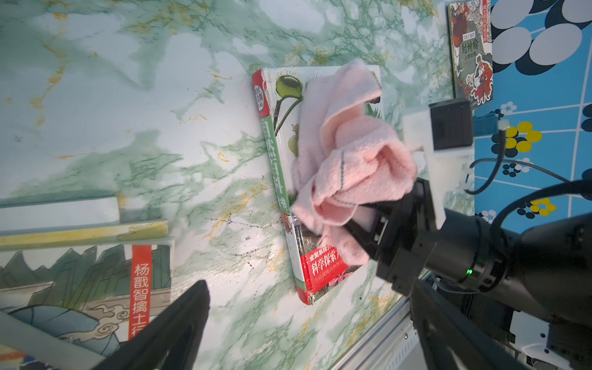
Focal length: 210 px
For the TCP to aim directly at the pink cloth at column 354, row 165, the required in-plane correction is 40 mm to the right and 17 mm up.
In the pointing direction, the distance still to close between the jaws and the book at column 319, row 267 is 114 mm.
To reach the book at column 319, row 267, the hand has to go right.
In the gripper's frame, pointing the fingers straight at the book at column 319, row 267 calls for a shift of 17 mm to the right and 121 mm down.
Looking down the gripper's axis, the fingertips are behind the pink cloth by 93 mm.
